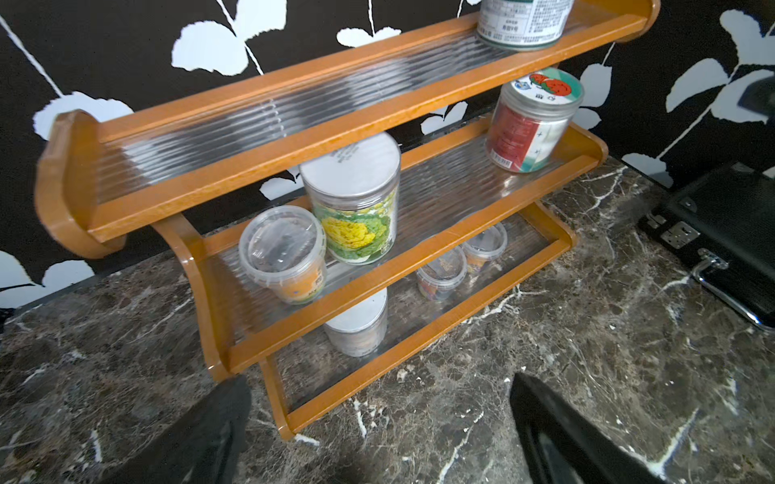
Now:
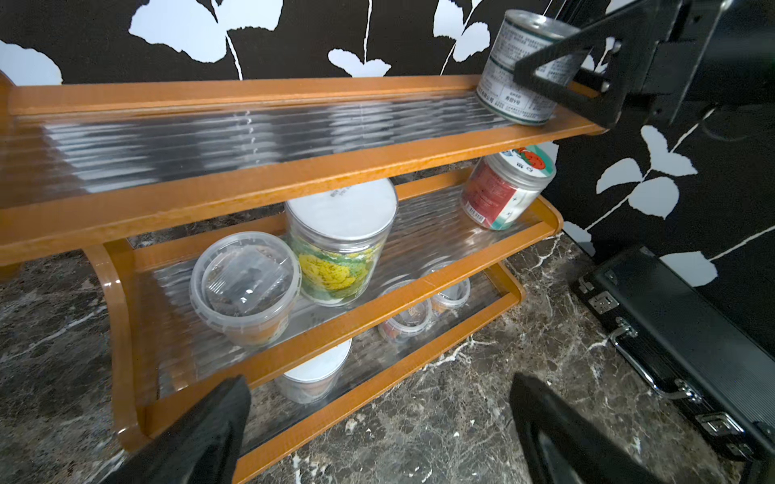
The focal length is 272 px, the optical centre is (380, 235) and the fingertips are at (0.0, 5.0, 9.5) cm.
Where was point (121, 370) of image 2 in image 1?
[205, 324]
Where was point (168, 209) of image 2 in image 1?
[202, 186]
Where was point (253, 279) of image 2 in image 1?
[286, 244]
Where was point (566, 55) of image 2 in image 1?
out of view
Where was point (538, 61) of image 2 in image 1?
out of view
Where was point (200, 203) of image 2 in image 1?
[223, 178]
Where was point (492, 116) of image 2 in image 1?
[494, 51]
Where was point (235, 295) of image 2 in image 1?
[273, 258]
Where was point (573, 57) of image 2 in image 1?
out of view
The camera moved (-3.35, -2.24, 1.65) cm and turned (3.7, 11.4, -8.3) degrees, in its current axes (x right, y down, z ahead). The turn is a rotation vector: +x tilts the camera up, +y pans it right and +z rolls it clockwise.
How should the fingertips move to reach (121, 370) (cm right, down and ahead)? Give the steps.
Same point in image 1: (205, 324)
Lens distortion: small
Without the rotation = (205, 324) rotated by (-3.7, -11.4, 8.3) degrees = (94, 326)
Parallax in y = 326 − 370 = -44 px
Pixels from centre = 326 − 235 = 91 px
Depth = (focal length × move down − pixels from centre × move ahead) ÷ parallax = (272 × (-2.24) − 91 × 1.65) ÷ (-44) = (-609.28 − 150.15) ÷ (-44) = -759.43 ÷ (-44) = 17.3 cm
Right of the camera ≈ -16.5 cm
Down from the camera ≈ 8.1 cm
From the fingertips = (right, down, depth) − fingertips = (-16.5, 8.1, 17.3) − (0.0, 5.0, 9.5) = (-16.5, 3.1, 7.8) cm
If I closed now, would that point be between the fingertips? no
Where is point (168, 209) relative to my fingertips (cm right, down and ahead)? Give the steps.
Same point in image 1: (202, 186)
Lens distortion: small
Without the rotation = (202, 186) rotated by (-3.7, -11.4, 8.3) degrees = (125, 164)
Parallax in y = 164 − 209 = -45 px
Pixels from centre = 164 − 235 = -71 px
Depth = (focal length × move down − pixels from centre × move ahead) ÷ parallax = (272 × (-2.24) − (-71) × 1.65) ÷ (-45) = (-609.28 − (-117.15)) ÷ (-45) = -492.13 ÷ (-45) = 10.9 cm
Right of the camera = (x − centre x) × depth ÷ focal length = (168 − 380) × 10.9 ÷ 272 = -8.5 cm
Down from the camera = (y − centre y) × depth ÷ focal length = (209 − 235) × 10.9 ÷ 272 = -1.0 cm
From the fingertips = (right, down, depth) − fingertips = (-8.5, -1.0, 10.9) − (0.0, 5.0, 9.5) = (-8.5, -6.0, 1.4) cm
If I closed now, would that point be between the fingertips? no
